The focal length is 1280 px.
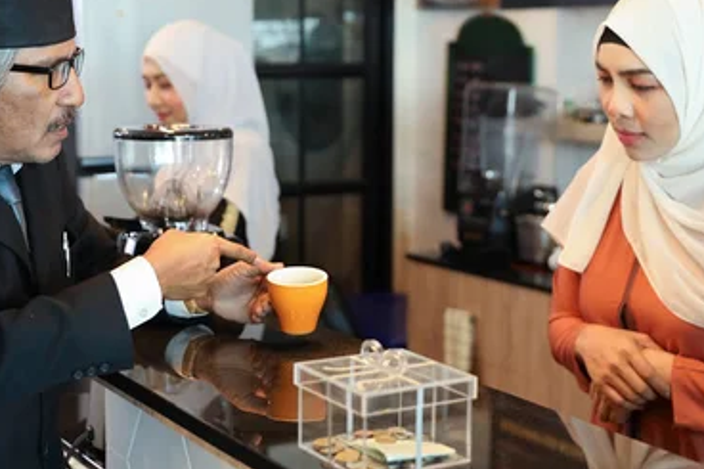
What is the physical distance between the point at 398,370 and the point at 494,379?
3.12 m

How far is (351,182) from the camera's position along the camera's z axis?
6036mm

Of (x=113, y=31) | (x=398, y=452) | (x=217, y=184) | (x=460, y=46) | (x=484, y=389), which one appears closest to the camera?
(x=398, y=452)

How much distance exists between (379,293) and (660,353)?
375 centimetres

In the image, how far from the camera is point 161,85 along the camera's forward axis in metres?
4.07

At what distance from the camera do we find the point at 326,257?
6056 mm

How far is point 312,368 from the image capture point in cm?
164

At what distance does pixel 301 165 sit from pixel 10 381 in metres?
4.32

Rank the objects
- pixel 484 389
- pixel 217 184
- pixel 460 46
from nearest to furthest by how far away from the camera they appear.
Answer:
pixel 484 389
pixel 217 184
pixel 460 46

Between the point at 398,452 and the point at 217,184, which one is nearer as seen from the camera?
the point at 398,452

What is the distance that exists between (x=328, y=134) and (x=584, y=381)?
371cm

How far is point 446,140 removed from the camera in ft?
18.9

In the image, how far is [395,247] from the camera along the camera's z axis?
6110mm

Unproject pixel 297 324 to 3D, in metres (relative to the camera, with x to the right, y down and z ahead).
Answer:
(-0.09, 0.15, 2.07)

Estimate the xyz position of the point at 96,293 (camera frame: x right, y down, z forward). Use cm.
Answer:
(-34, 8, 171)

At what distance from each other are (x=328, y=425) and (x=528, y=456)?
27cm

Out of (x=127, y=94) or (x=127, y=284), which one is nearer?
(x=127, y=284)

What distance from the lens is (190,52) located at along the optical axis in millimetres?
4068

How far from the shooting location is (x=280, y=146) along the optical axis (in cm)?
582

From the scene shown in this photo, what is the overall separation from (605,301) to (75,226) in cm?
96

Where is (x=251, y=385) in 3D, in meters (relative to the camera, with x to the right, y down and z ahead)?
(-0.15, 0.23, 1.96)

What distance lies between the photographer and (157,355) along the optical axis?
7.12ft
